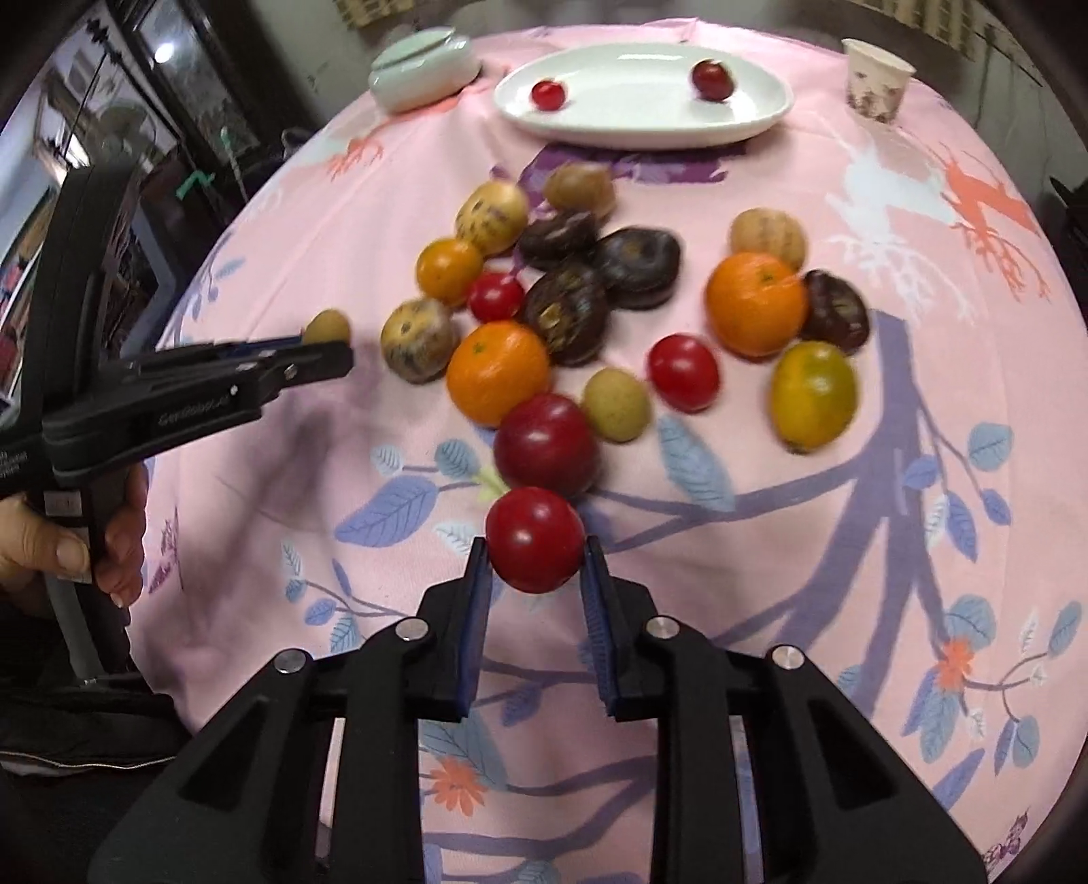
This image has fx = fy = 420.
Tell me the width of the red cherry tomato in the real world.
1.1 inches
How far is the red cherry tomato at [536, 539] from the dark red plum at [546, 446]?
1.6 inches
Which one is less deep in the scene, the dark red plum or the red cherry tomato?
The red cherry tomato
